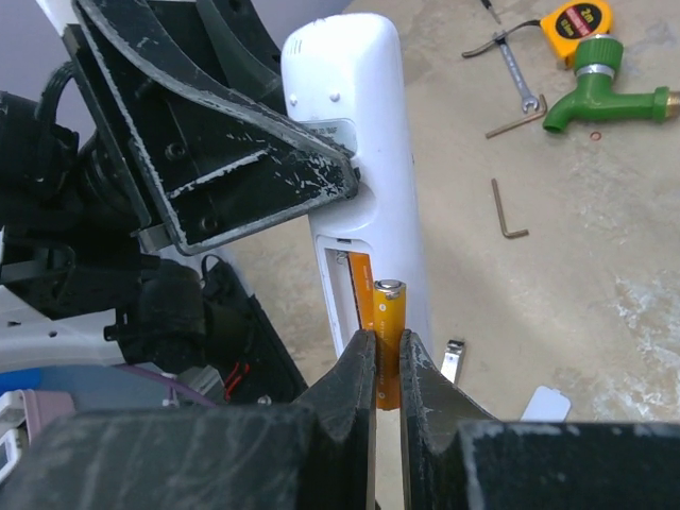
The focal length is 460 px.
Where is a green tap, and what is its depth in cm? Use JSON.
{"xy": [592, 103], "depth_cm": 38.8}
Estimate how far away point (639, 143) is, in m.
0.382
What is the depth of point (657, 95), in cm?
36.2
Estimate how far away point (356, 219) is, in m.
0.156
